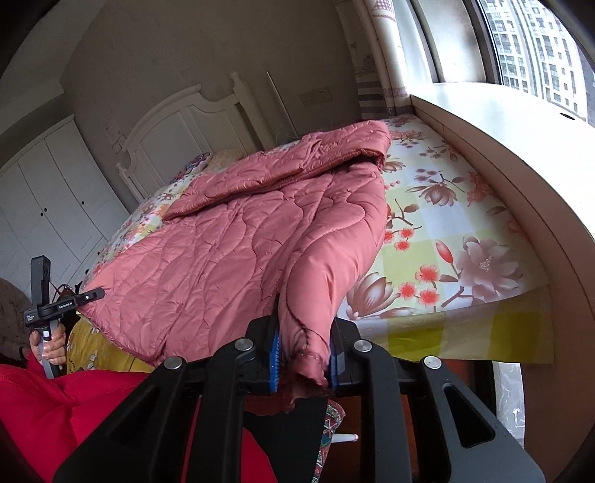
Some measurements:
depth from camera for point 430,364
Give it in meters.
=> 0.062 meters
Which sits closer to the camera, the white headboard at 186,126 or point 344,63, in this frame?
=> point 344,63
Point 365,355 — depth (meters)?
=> 0.072 meters
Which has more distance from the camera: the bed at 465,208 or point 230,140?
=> point 230,140
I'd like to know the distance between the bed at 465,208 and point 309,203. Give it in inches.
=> 6.9 inches
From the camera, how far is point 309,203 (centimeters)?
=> 25.1 centimeters
